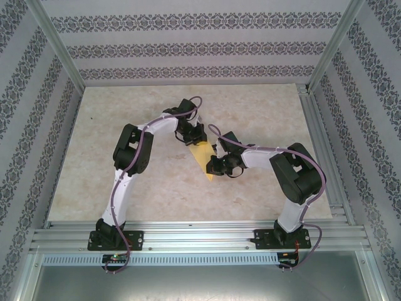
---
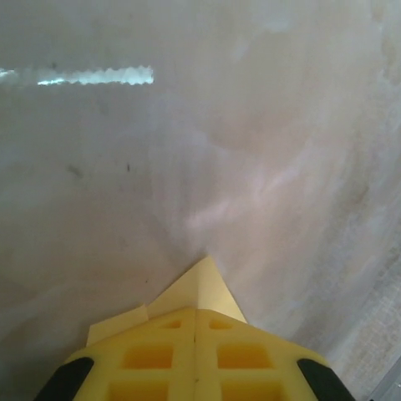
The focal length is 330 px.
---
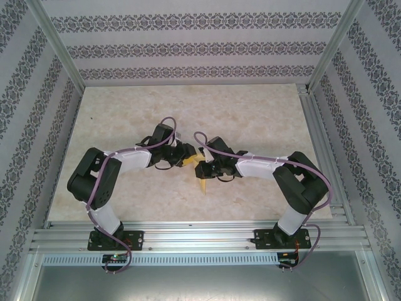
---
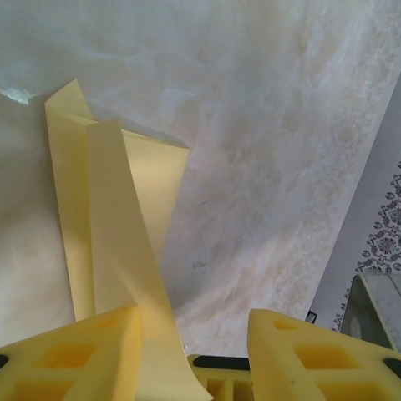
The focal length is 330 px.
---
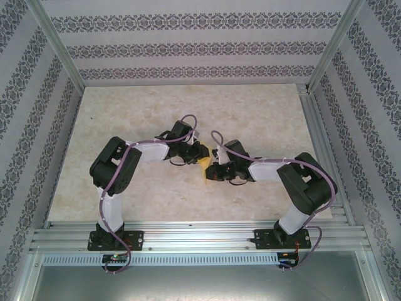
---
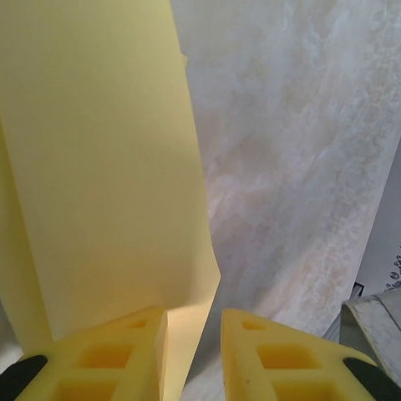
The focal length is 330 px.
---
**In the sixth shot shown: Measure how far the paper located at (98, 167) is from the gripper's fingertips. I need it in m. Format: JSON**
{"result_m": 0.051}

